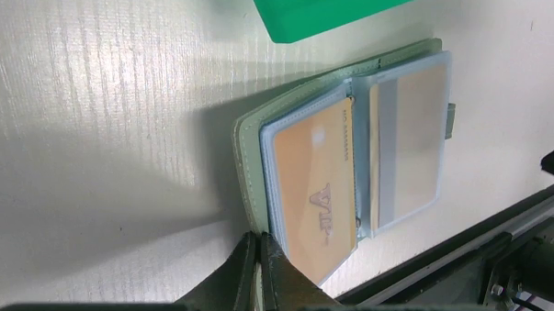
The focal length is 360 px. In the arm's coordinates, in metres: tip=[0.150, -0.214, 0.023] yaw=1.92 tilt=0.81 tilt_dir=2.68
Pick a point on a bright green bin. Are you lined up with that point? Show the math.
Bright green bin: pixel (299, 5)
Spot straight below the gripper: (238, 227)
Gap right in the image ≈ -0.001 m
Gap up in the image ≈ 0.084 m
Image right, in the arm's axes = (cos(yaw), sin(yaw)) = (cos(1.92), sin(1.92)) = (-0.342, 0.940)
Image up, in the arm's axes = (-sin(yaw), cos(yaw)) = (-0.940, -0.342)
Move = gap right × image right + gap up × image up = -0.001 × (-0.342, 0.940) + 0.084 × (-0.940, -0.342) = (-0.079, -0.030) m
New position = tip + move = (0.150, -0.214) + (-0.079, -0.030) = (0.071, -0.244) m
Distance to move = √((-0.079)² + (-0.030)²) = 0.085 m
Lined up (within 0.02 m)? 0.085 ≥ 0.02, so no
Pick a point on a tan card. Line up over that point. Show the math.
Tan card: pixel (313, 150)
Spot straight below the gripper: (238, 227)
Gap right in the image ≈ 0.031 m
Gap up in the image ≈ 0.032 m
Image right, in the arm's axes = (cos(yaw), sin(yaw)) = (cos(1.92), sin(1.92)) = (-0.342, 0.940)
Image up, in the arm's axes = (-sin(yaw), cos(yaw)) = (-0.940, -0.342)
Move = gap right × image right + gap up × image up = 0.031 × (-0.342, 0.940) + 0.032 × (-0.940, -0.342) = (-0.041, 0.018) m
New position = tip + move = (0.150, -0.214) + (-0.041, 0.018) = (0.109, -0.196) m
Distance to move = √((-0.041)² + 0.018²) = 0.045 m
Lined up already (within 0.02 m)? 0.045 ≥ 0.02, so no
